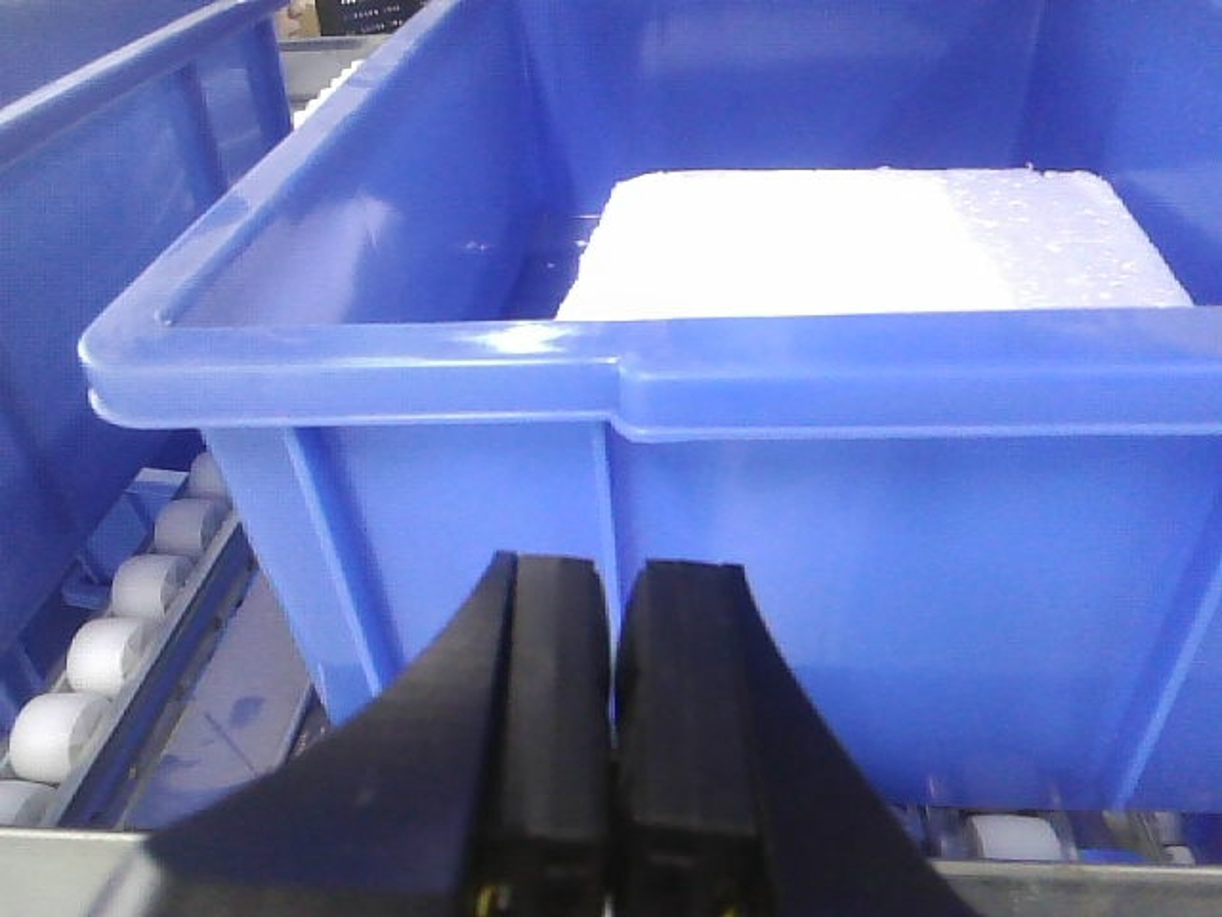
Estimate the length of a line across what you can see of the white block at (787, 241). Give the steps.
Physical size ≈ 23.7 cm
Edge pixels: (589, 247), (1142, 233)
Apparent size = √((1142 - 589)² + (247 - 233)²) = 553 px
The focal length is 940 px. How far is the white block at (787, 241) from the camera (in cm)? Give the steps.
Depth = focal length × physical size / apparent size = 940 × 23.7 / 553 = 40.3 cm
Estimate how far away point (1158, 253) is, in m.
0.428
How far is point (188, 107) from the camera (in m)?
0.472
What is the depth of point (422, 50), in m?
0.393
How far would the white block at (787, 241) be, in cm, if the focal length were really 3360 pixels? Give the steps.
Depth = focal length × physical size / apparent size = 3360 × 23.7 / 553 = 144.0 cm
